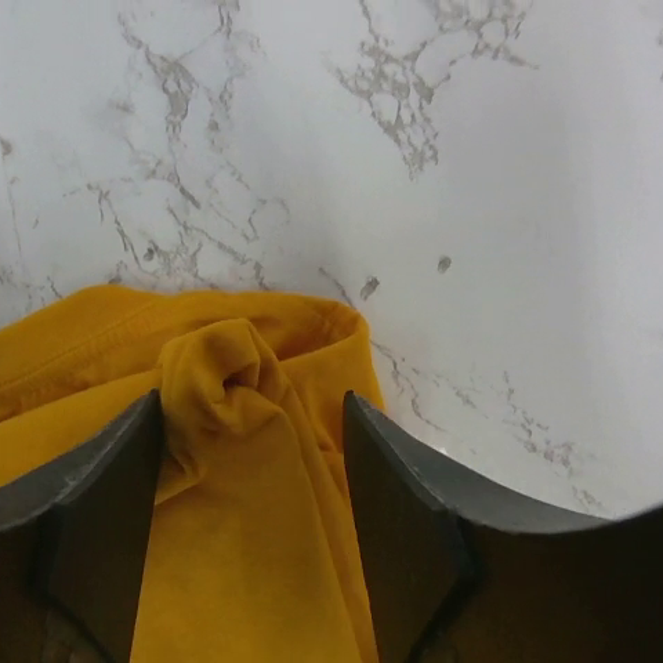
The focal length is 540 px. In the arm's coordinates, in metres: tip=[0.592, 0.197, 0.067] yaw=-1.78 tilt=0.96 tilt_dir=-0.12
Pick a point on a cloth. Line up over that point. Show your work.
Cloth: at (253, 572)
Spot straight below the gripper: (251, 408)
Offset right in the picture ≈ 0.000 m
Offset up in the picture ≈ -0.046 m
Picture right, in the arm's axes = (cos(yaw), sin(yaw)) = (cos(-1.78), sin(-1.78)) = (-0.208, -0.978)
Picture up, in the arm's axes = (-sin(yaw), cos(yaw)) = (0.978, -0.208)
Move = offset right × picture right + offset up × picture up = 0.000 × (-0.208, -0.978) + (-0.046) × (0.978, -0.208) = (-0.045, 0.010) m
Target = tip + move = (0.592, 0.197) + (-0.045, 0.010) = (0.547, 0.207) m
Length of the move = √((-0.045)² + 0.010²) = 0.046 m
Lined up to begin with (within 0.02 m)? 0.046 ≥ 0.02, so no
